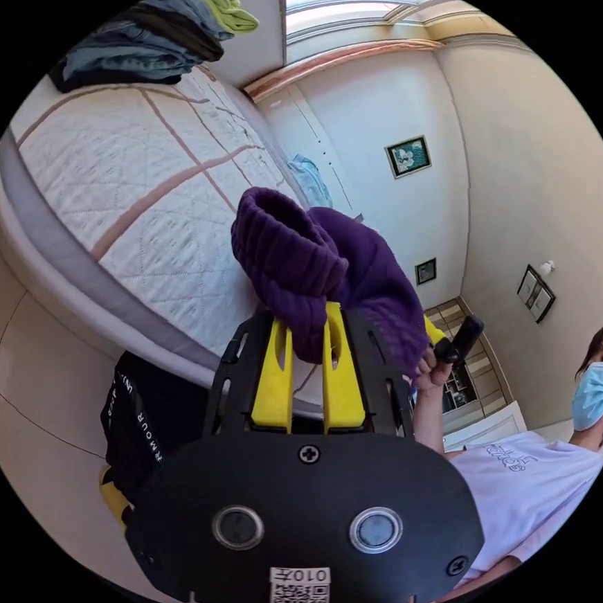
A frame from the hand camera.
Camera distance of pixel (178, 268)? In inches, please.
7.0
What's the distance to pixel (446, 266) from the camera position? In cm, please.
324.2
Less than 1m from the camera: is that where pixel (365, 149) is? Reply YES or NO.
NO
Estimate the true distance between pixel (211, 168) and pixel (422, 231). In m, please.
3.401
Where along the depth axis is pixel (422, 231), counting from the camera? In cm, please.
272.8
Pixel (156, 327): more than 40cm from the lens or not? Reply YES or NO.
NO
